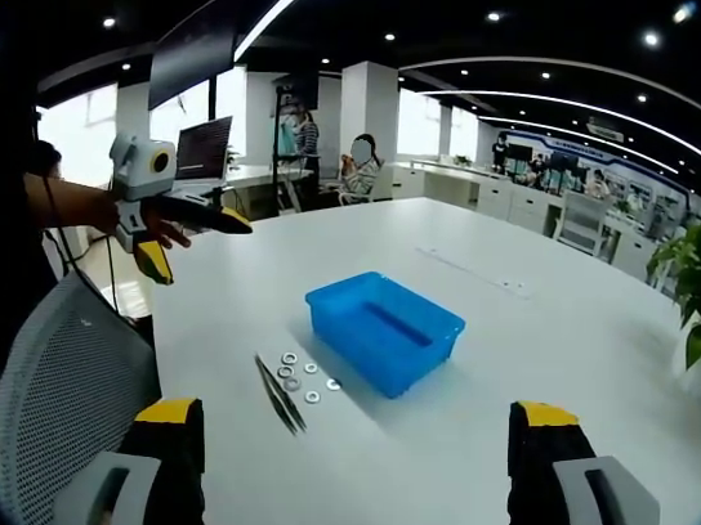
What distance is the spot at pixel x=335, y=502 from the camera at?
Approximately 150 mm.
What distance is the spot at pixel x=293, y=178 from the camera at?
Approximately 2335 mm.
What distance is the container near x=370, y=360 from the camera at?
Approximately 261 mm.
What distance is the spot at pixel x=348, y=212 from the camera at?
Approximately 945 mm.
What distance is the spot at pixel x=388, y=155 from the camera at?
Approximately 4412 mm.
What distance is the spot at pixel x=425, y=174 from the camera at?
Approximately 3107 mm.
